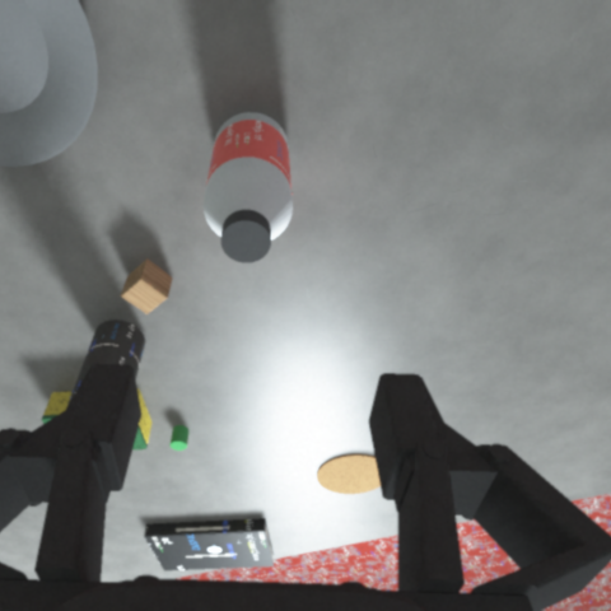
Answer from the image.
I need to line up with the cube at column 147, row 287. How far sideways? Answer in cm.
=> left by 10.6 centimeters
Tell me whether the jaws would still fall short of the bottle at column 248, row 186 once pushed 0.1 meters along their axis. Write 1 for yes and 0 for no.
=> 1
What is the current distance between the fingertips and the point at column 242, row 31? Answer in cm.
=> about 29.3 centimeters
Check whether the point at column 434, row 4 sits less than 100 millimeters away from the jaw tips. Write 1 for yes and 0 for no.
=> 0
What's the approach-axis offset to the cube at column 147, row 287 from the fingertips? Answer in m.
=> about 0.267 meters
